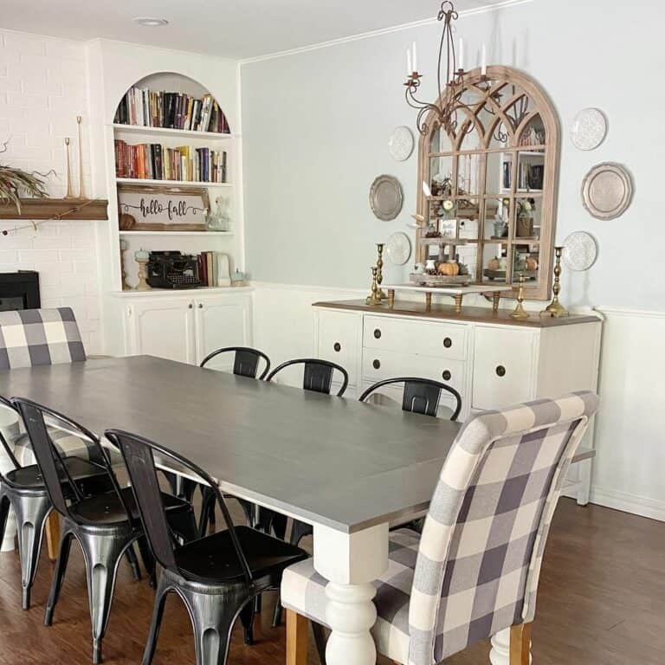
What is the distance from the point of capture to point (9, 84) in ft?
16.8

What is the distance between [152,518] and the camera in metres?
2.22

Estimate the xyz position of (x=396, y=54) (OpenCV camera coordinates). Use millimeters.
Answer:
(389, -1701, 4871)

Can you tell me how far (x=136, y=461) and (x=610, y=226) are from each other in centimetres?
276

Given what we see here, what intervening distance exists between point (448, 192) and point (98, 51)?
8.36 ft

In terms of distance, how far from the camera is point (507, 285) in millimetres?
4363

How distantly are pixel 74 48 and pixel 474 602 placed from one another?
4747 millimetres

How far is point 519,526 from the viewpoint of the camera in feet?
6.72

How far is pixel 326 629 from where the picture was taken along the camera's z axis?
9.11 ft

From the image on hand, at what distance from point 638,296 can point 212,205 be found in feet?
11.3

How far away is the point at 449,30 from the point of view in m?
4.29

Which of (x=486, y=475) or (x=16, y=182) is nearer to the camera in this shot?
(x=486, y=475)

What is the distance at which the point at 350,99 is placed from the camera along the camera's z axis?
5.19 metres

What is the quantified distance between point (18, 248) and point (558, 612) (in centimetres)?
403

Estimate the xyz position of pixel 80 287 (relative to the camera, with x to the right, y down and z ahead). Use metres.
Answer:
(-1.76, -0.32, 5.55)

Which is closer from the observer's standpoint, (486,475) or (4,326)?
(486,475)

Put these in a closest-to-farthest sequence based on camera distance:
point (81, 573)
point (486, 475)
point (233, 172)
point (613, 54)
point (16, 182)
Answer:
point (486, 475)
point (81, 573)
point (613, 54)
point (16, 182)
point (233, 172)

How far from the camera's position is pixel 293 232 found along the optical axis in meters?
5.74

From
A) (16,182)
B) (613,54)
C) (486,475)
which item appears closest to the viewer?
(486,475)

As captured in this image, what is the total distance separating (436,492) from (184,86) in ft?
16.2

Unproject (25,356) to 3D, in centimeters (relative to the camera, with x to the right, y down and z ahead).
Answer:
(-151, 12, 393)

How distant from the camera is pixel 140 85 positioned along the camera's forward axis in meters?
5.72

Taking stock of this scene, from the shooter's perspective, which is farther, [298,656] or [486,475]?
[298,656]
